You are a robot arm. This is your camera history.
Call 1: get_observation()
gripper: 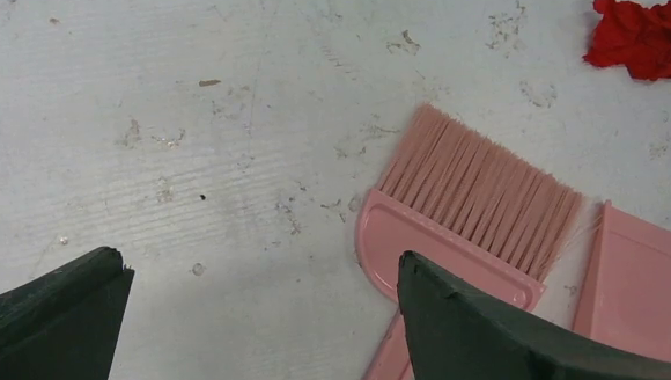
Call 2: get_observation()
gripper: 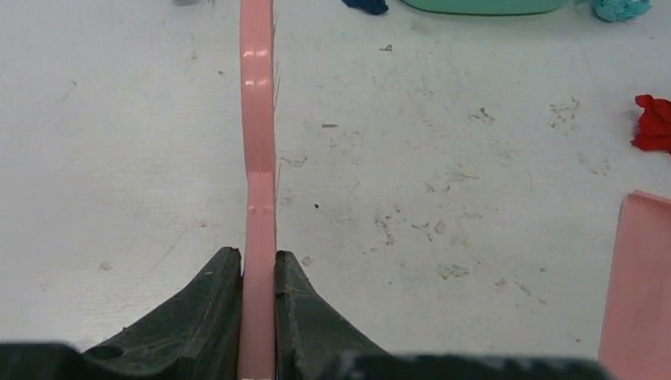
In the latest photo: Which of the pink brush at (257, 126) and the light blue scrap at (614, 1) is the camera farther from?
the light blue scrap
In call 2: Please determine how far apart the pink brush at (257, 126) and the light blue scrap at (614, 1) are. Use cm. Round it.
about 45cm
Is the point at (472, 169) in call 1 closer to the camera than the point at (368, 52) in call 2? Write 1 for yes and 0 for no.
1
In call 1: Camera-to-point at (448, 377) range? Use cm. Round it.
about 11cm
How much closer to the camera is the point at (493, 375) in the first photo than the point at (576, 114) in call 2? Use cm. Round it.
34cm
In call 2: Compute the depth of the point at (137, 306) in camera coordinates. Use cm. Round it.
about 32cm
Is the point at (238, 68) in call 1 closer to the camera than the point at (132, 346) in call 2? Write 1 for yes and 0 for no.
0
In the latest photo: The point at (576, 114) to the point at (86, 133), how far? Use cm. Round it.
about 39cm
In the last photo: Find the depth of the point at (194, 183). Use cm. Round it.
about 36cm
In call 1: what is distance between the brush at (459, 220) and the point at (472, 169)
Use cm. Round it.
about 3cm
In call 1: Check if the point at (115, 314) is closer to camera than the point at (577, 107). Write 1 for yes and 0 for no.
1
